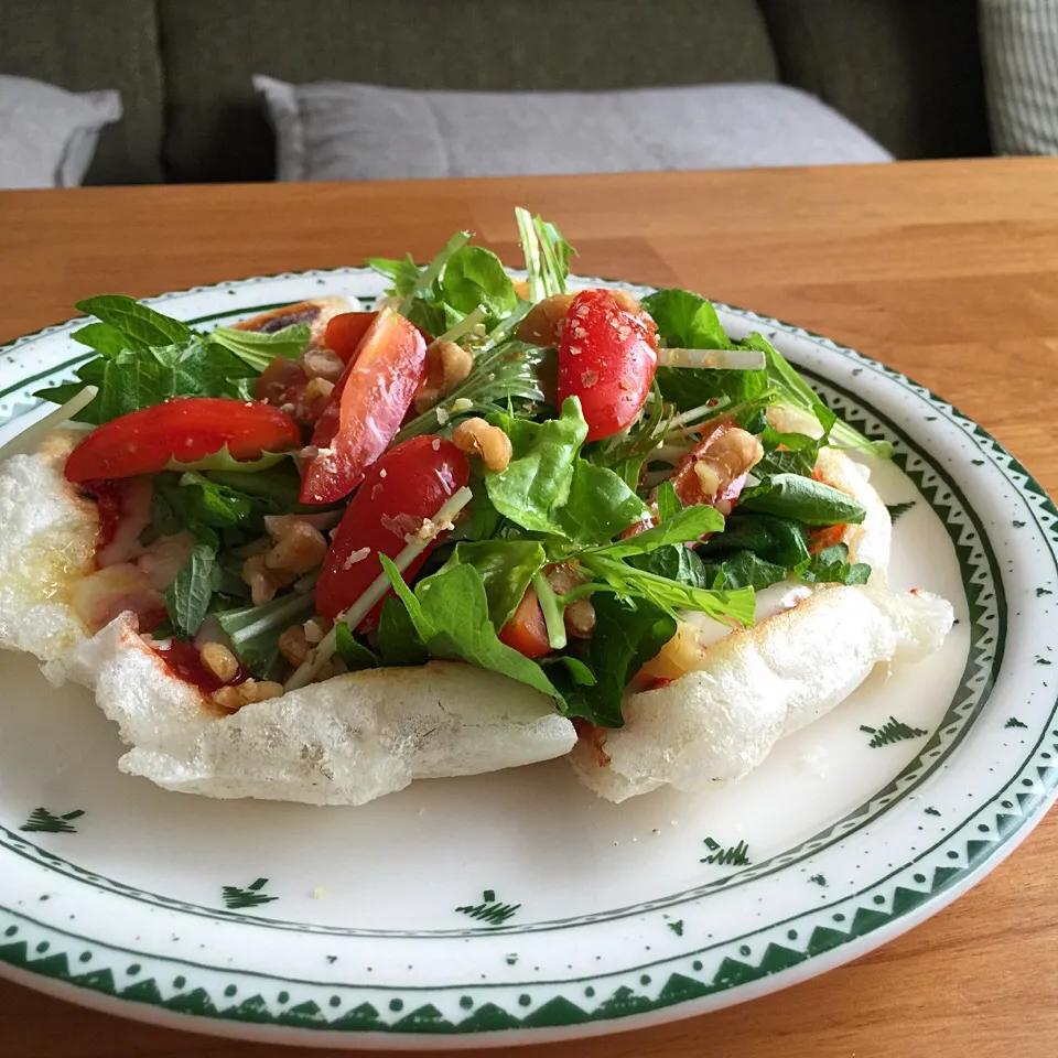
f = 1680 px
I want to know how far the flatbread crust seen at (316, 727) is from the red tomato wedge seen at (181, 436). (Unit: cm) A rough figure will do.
7cm
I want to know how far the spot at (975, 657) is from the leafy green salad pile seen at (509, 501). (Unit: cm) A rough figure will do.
10cm
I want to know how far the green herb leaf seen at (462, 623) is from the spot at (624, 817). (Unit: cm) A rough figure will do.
5cm
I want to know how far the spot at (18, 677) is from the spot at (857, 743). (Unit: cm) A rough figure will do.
16cm
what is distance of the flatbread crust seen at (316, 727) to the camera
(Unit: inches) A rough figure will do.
12in
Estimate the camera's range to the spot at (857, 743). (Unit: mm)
324mm
